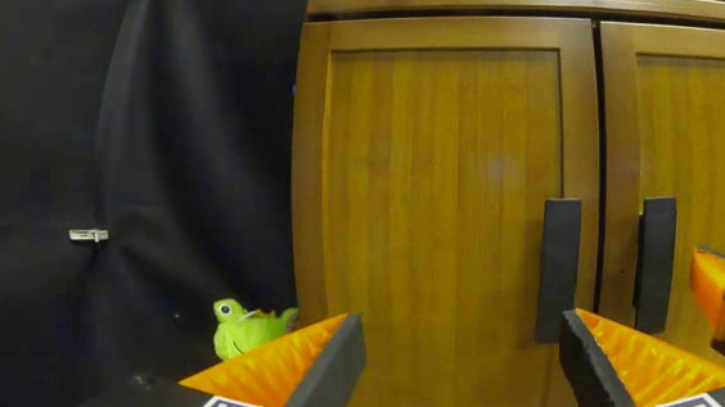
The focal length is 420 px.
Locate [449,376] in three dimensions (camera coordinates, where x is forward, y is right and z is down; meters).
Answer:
(0.394, 0.077, 0.211)

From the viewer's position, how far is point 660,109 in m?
0.292

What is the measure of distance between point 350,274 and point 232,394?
11.50 inches

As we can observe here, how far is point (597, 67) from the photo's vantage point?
30.9 centimetres

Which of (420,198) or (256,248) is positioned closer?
(420,198)

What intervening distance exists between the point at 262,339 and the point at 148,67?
765 millimetres

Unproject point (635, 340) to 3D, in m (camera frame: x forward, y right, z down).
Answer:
(0.107, 0.083, 0.057)

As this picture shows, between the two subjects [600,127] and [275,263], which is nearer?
[600,127]

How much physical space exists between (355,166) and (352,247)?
0.086 metres

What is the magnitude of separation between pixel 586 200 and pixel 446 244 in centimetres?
13.3

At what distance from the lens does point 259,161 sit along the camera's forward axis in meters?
0.898

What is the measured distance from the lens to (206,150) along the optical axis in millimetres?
906

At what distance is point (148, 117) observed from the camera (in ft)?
2.936

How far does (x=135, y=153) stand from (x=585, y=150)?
3.127 feet

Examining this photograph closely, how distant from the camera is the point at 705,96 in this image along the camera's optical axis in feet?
0.905

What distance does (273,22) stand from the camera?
0.846m

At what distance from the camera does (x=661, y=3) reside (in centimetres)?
26.5

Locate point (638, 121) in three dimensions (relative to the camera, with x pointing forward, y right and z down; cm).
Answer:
(29.8, 24.3, -7.5)

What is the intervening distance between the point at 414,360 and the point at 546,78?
33.9 centimetres

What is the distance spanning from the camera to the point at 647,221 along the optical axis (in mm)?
289

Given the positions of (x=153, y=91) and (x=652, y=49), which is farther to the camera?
(x=153, y=91)
